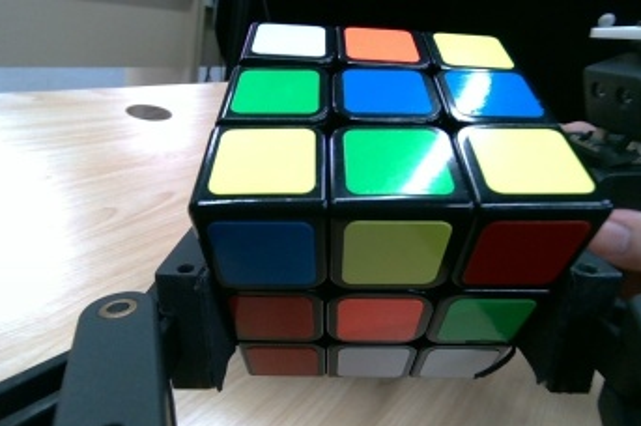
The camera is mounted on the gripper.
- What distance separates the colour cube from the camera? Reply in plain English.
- The distance from the camera to the colour cube is 6.5 centimetres.
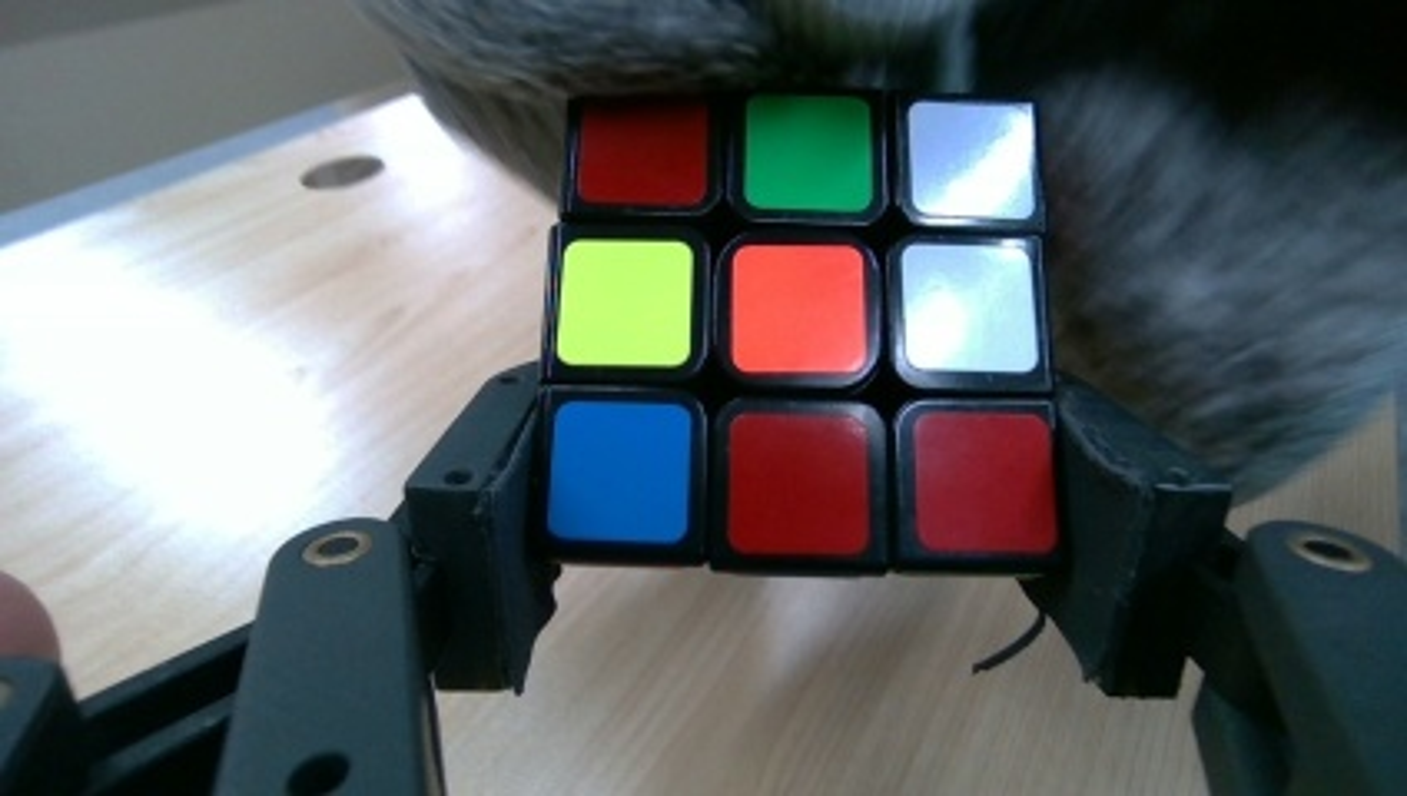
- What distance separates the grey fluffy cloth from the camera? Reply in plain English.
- The distance from the camera to the grey fluffy cloth is 10.5 centimetres.
